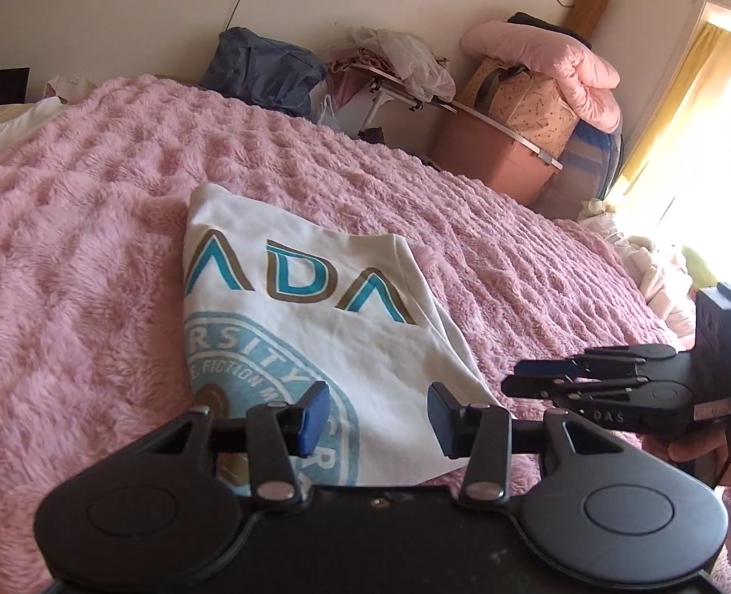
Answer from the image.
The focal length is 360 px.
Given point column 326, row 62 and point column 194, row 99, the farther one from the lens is point column 326, row 62.
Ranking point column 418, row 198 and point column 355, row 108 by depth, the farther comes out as point column 355, row 108.
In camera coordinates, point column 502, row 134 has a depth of 1.439 m.
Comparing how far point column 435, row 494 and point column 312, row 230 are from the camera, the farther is point column 312, row 230.
